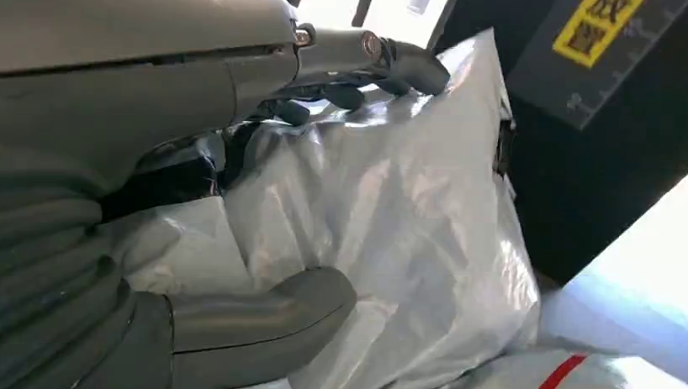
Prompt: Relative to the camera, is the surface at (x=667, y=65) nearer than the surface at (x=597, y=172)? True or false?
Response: True.

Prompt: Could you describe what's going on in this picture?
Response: A dark grey robotic hand is reaching over a shiny, pale plastic bag, with its fingers along the top and its thumb across the front. Other pale plastic packaging is nearby, and a dark surface with a yellow label is in the upper right.

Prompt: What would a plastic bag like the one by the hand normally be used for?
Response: Holding or packaging items

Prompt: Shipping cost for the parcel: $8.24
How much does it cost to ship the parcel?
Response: $8.24

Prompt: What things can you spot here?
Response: I can see a dark grey robotic hand, pale plastic bags, a red stripe, and a dark surface with a yellow label and ruler-like markings.

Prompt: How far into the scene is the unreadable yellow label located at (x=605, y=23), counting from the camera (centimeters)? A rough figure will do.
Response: 16 cm.

